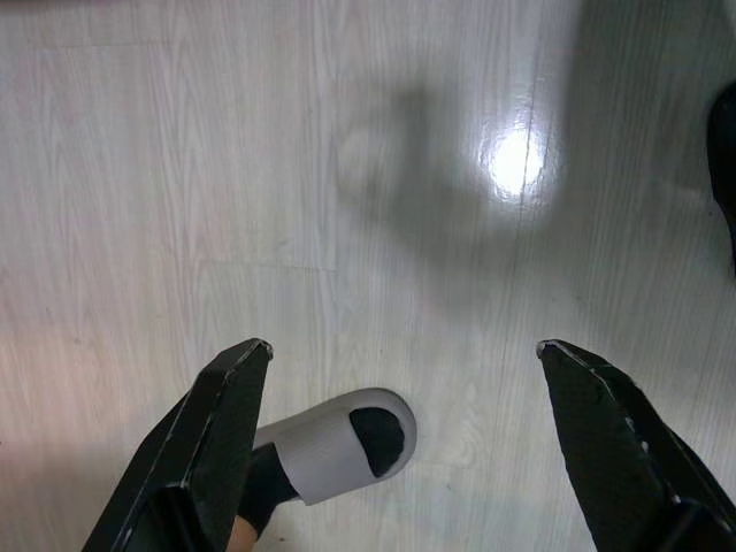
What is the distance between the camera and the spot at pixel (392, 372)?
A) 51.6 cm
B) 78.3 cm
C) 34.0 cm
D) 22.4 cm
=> A)
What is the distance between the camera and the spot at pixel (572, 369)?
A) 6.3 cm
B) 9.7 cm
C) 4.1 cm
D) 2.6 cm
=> B)
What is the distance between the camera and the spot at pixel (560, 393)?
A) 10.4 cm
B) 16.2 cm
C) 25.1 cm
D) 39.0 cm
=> A)
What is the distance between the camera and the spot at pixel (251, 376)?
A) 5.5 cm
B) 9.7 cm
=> B)
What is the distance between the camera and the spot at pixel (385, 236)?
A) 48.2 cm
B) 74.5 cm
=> A)
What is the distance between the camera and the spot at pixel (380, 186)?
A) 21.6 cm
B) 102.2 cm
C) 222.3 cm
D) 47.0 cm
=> D)
